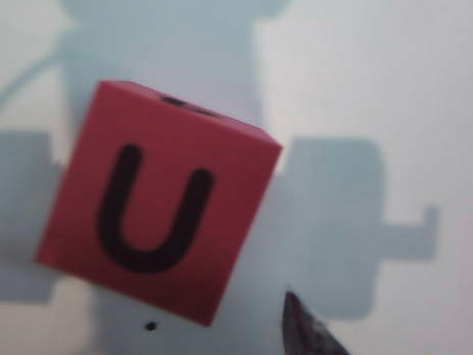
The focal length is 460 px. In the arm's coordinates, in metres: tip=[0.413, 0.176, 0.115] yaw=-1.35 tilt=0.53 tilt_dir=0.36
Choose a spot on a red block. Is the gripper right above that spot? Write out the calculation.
Red block: pixel (167, 177)
Going straight down, the gripper lands at: (144, 264)
Error right in the picture ~ 0.006 m
Error up in the picture ~ 0.023 m
Picture right, in the arm's axes = (cos(yaw), sin(yaw)) = (cos(-1.35), sin(-1.35)) = (0.219, -0.976)
Picture up, in the arm's axes = (-sin(yaw), cos(yaw)) = (0.976, 0.219)
Move = error right * picture right + error up * picture up = 0.006 * (0.219, -0.976) + 0.023 * (0.976, 0.219) = (0.024, -0.001) m
Goal = tip + move = (0.413, 0.176) + (0.024, -0.001) = (0.437, 0.175) m
Distance to move = sqrt(0.024**2 + (-0.001)**2) = 0.024 m
Lined up (within 0.02 m)? 0.024 >= 0.02, so no
